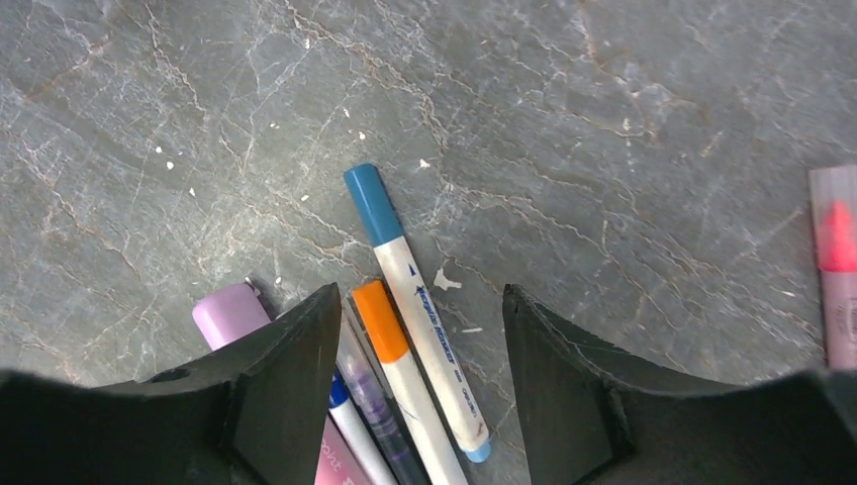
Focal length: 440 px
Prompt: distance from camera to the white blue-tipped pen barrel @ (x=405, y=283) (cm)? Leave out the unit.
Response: 16.8

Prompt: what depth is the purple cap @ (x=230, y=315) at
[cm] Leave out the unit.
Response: 15.7

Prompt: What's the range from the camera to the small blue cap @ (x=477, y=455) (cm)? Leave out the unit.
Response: 17.2

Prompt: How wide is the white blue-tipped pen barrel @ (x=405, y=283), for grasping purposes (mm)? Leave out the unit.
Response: 12

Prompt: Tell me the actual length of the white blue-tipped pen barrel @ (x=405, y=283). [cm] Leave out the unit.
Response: 12.4

